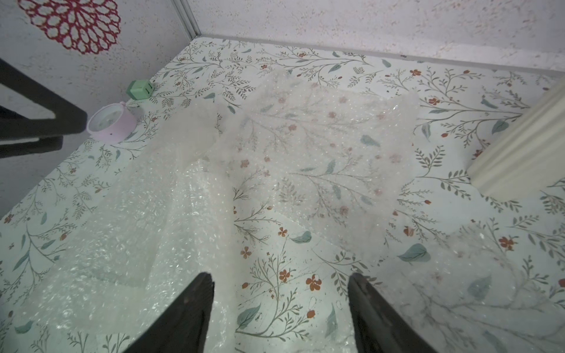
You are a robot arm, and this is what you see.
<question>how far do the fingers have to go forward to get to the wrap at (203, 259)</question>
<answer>roughly 79 mm</answer>
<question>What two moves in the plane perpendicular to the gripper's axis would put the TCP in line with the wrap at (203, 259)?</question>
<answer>left: 78 mm, down: 73 mm</answer>
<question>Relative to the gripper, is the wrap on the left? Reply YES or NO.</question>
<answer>YES</answer>
